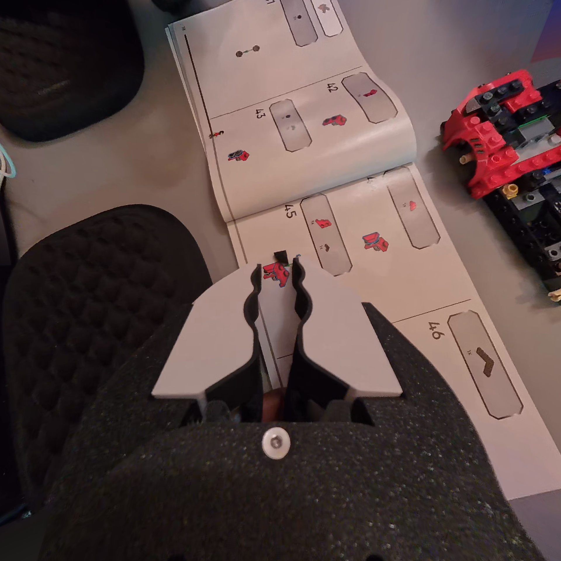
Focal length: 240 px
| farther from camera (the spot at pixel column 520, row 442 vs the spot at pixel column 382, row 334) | the spot at pixel column 520, row 442 |
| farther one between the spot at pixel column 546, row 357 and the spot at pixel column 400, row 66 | the spot at pixel column 400, row 66 |
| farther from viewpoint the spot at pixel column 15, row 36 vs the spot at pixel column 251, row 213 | the spot at pixel column 15, row 36 |
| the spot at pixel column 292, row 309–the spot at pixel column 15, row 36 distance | 30.2 centimetres |
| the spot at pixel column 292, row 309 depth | 14.3 centimetres |
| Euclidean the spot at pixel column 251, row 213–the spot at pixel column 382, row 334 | 11.1 centimetres |
